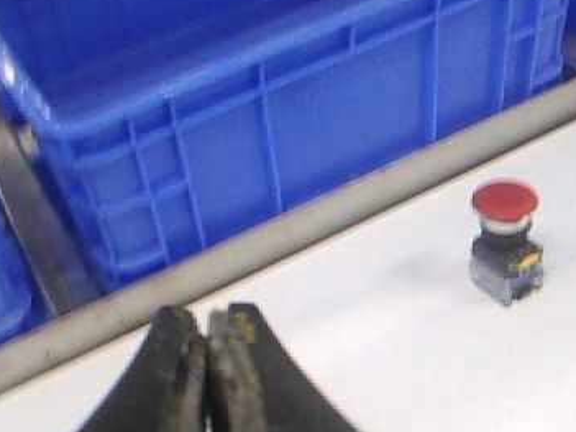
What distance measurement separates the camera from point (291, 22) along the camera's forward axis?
0.82 meters

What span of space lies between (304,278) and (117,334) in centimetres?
14.2

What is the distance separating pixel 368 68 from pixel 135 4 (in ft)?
1.02

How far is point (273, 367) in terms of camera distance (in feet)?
0.33

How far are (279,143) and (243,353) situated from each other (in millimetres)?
466

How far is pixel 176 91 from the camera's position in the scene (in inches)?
18.95

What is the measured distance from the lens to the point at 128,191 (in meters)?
0.52

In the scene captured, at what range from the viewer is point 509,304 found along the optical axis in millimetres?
545

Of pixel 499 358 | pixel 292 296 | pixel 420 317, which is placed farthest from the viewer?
pixel 292 296

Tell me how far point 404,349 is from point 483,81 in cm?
23.0

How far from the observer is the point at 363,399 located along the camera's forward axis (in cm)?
50.5

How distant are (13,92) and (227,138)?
143 mm

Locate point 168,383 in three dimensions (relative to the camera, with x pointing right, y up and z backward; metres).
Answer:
(-0.014, -0.020, -0.097)

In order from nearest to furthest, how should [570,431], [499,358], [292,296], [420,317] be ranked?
[570,431] → [499,358] → [420,317] → [292,296]

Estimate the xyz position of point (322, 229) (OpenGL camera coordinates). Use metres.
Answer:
(0.026, -0.010, -0.629)

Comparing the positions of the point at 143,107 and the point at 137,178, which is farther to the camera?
the point at 137,178

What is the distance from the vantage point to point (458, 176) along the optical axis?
2.192 feet

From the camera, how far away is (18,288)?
21.56 inches

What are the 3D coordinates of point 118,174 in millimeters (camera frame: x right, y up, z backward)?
(-108, 26, -508)

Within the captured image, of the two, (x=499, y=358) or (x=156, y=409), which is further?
(x=499, y=358)

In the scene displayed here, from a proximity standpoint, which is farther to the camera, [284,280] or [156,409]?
[284,280]

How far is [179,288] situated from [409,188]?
0.20 metres

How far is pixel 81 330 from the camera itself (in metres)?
0.56
